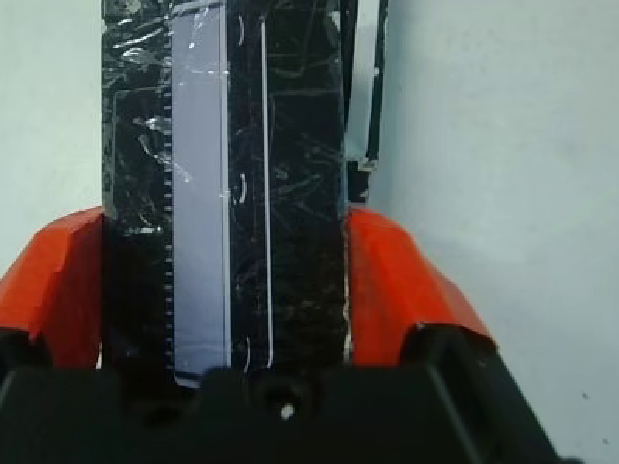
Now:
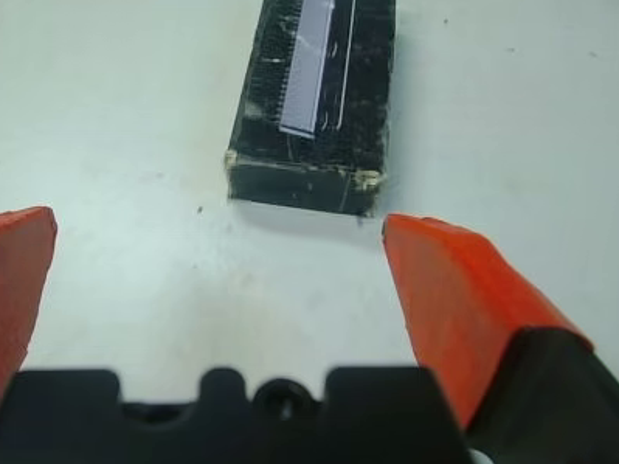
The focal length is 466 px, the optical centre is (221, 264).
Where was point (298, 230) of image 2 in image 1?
hidden
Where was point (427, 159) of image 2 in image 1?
[456, 121]
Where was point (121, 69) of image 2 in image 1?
[85, 50]
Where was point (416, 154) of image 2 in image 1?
[441, 117]
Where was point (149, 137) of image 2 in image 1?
hidden
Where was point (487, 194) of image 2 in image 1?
[537, 162]
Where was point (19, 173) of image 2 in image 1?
out of view
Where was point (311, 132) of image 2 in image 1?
moved
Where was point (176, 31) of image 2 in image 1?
out of view
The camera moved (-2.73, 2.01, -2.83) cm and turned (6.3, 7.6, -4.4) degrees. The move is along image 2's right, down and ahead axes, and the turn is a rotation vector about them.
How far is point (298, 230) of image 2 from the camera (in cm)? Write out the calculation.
Match in image 1: hidden, so can't triangulate
Depth by eye ≈ 17.9 cm
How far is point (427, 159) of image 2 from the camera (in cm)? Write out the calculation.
Match in image 1: (456, 121)
Lens distortion: small
Corrected for the turn = (456, 121) rotated by (-6.3, -7.6, 4.4) degrees = (386, 196)
Disparity in x = 386 - 427 = -41 px
Pixels from centre = 386 - 221 = 165 px
Depth = (focal length × move right - pixels from centre × move ahead) / disparity = (466 × (-2.73) - 165 × (-2.83)) / (-41) = (-1272.18 - (-466.95)) / (-41) = -805.23 / (-41) = 19.6 cm
